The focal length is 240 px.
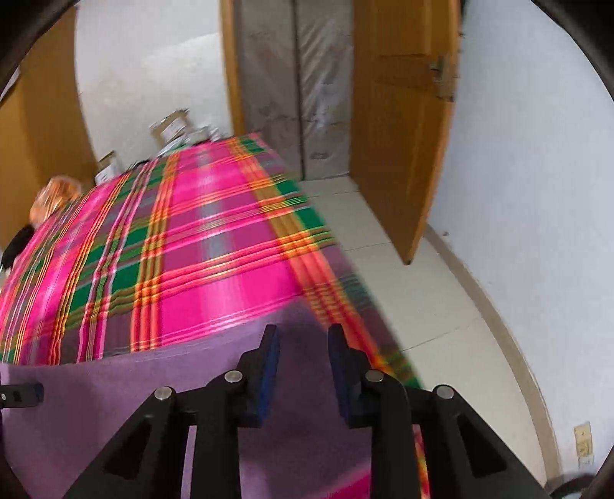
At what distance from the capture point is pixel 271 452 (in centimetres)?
9.3

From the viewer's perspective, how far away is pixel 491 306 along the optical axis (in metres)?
0.818

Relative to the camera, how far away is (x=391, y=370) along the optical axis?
130 millimetres

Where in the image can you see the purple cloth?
[114,402]

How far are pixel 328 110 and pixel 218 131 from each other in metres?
0.846

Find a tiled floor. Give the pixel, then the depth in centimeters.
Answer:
[422,307], 96.3 centimeters

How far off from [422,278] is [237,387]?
1177 millimetres

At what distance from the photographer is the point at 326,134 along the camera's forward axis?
1.553 metres

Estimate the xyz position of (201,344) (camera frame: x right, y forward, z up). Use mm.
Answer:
(-65, 133, -47)

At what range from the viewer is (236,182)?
313mm

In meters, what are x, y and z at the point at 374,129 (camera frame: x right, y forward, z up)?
(0.408, 1.160, 0.824)

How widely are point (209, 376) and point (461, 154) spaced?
3.949ft

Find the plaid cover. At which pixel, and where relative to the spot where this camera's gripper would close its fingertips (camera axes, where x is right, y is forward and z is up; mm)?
(191, 250), offset (-113, 86, 56)

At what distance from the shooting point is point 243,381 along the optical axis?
0.075m

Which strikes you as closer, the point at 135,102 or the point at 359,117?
the point at 135,102

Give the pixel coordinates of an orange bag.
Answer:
(53, 195)

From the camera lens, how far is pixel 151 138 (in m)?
1.024

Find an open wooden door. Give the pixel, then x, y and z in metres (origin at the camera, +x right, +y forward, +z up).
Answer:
(399, 134), at (0.450, 0.920, 0.642)

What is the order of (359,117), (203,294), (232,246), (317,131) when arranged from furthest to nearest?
(317,131) > (359,117) > (232,246) > (203,294)

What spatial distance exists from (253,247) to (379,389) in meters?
0.171

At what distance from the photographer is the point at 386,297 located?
1020mm

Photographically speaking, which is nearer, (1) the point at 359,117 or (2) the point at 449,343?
(2) the point at 449,343
